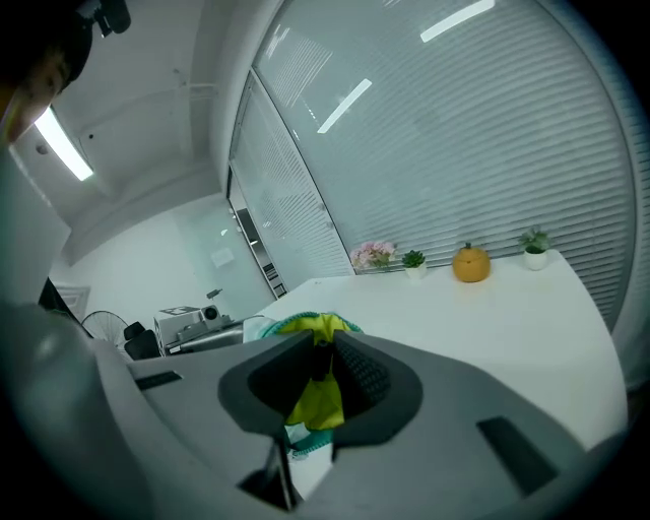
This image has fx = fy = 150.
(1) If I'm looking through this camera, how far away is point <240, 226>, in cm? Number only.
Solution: 224.1
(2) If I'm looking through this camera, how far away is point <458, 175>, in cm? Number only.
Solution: 30.5
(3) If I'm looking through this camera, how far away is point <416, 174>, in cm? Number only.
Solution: 38.6
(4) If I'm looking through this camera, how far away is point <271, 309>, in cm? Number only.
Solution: 81.4
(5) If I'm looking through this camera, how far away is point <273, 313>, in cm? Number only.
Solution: 74.1
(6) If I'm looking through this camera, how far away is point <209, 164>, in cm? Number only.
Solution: 207.0
